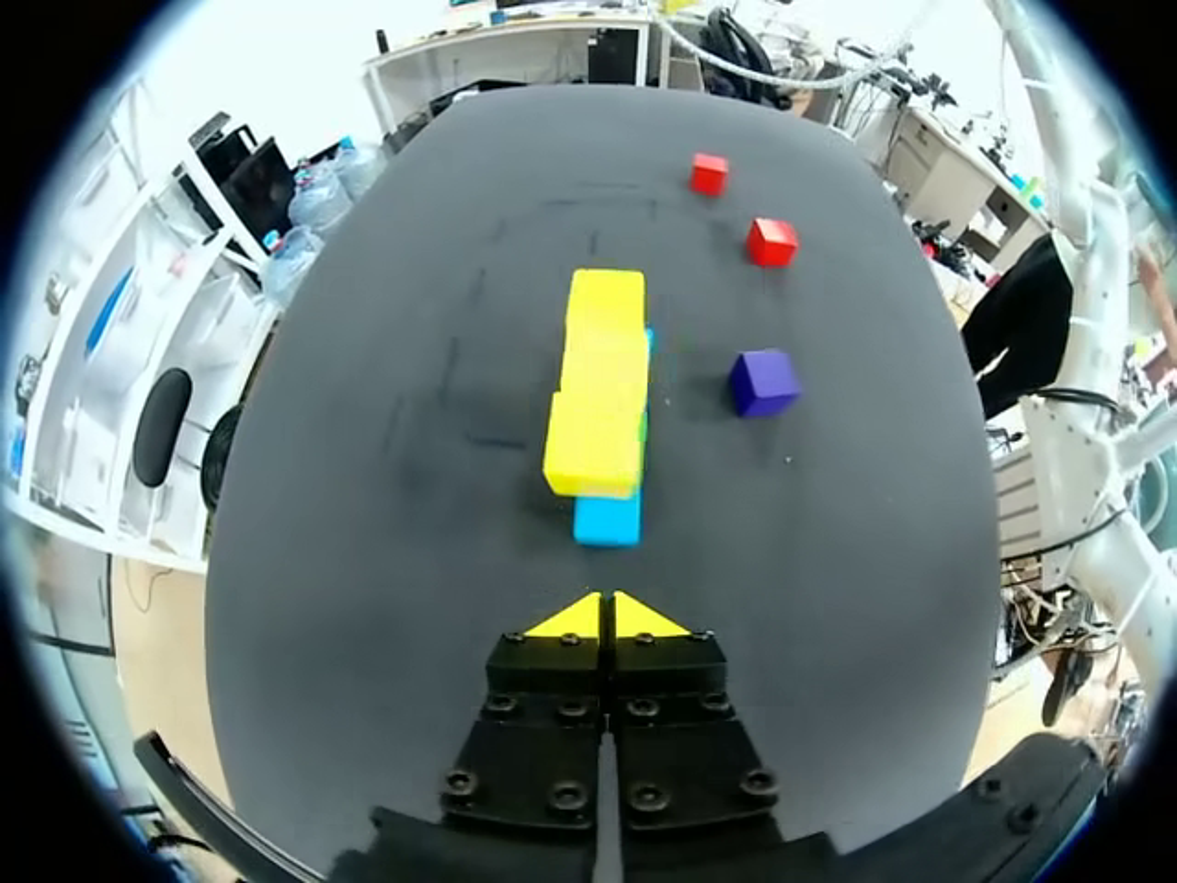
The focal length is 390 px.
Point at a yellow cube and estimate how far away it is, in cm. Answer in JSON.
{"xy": [594, 436], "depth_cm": 13.1}
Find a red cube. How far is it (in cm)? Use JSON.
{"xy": [775, 243], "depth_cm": 24.9}
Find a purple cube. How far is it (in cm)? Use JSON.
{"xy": [765, 387], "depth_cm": 20.4}
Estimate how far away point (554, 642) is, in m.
0.081
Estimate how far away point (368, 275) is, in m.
0.276
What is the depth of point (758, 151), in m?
0.352
